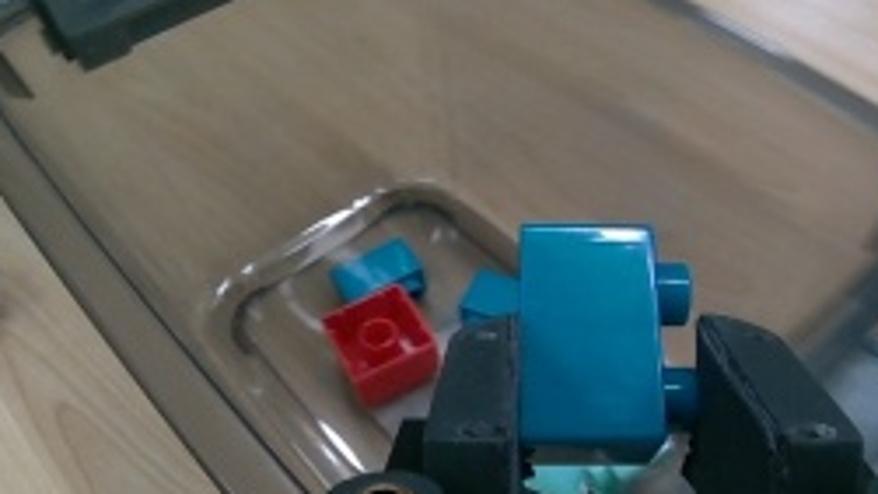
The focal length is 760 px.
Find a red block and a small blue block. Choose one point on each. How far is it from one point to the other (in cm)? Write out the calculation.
Red block: at (383, 338), depth ≈ 27.5 cm
Small blue block: at (386, 268), depth ≈ 29.1 cm
Difference across the image ≈ 2.7 cm
Depth difference = 29.1 - 27.5 = 1.6 cm
Total distance = sqrt(difference across the image^2 + depth difference^2) = sqrt(2.7^2 + 1.6^2) = 3.1 cm
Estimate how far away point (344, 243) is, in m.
0.33
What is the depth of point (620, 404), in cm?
9.2
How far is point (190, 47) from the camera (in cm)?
25.5
